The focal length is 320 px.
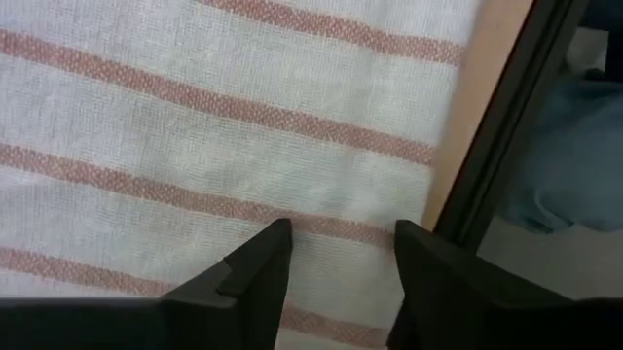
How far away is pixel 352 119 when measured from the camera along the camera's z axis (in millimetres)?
109

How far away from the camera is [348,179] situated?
112 mm

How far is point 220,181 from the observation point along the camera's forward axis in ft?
0.35

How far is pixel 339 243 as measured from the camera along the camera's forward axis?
11.4cm

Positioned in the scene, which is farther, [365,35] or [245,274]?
[365,35]

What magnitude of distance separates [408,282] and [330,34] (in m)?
0.08

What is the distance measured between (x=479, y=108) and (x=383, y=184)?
1.79 inches

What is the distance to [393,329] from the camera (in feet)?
0.40

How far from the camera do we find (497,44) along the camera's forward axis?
113 millimetres

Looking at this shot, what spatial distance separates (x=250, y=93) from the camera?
4.09 inches

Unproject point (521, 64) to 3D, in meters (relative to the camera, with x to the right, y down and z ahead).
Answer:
(0.077, -0.042, 0.115)

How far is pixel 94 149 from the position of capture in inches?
3.93

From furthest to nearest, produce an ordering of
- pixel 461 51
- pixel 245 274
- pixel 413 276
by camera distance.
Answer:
pixel 461 51
pixel 413 276
pixel 245 274

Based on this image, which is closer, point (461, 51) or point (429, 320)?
point (429, 320)

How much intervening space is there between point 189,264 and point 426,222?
87 mm

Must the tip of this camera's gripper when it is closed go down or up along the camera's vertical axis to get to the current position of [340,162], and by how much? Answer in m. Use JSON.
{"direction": "up", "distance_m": 0.024}

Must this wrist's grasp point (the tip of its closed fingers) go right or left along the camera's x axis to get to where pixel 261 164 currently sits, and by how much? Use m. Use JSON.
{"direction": "left", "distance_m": 0.028}

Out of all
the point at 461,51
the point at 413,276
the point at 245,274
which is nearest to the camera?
the point at 245,274

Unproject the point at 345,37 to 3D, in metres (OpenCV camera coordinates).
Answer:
(0.010, -0.048, 0.106)

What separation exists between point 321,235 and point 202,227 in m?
0.04

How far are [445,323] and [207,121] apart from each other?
3.50 inches

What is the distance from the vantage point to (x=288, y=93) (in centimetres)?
10.6

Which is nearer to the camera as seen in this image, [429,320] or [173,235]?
[429,320]

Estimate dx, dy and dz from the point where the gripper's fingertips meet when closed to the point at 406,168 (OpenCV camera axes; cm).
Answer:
(2.3, -2.2, 0.5)

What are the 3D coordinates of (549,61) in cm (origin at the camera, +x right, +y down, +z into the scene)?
(8.8, -4.4, 11.7)

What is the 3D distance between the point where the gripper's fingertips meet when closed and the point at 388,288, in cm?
3.0

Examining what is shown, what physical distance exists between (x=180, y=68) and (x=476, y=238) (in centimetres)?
12.4
